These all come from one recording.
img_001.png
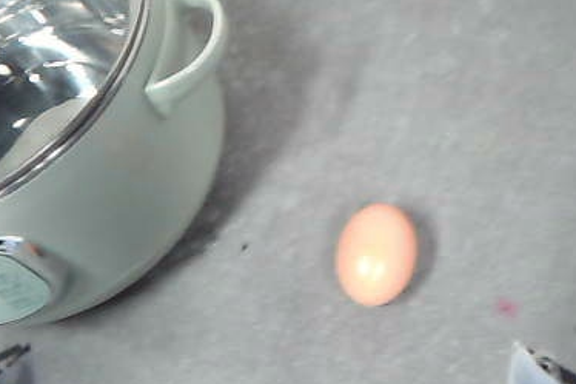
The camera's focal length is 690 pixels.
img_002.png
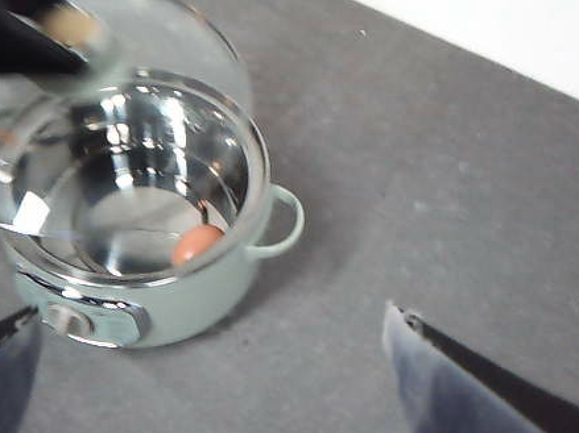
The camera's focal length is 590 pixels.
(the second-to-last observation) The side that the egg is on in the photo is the right.
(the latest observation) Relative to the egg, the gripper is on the right.
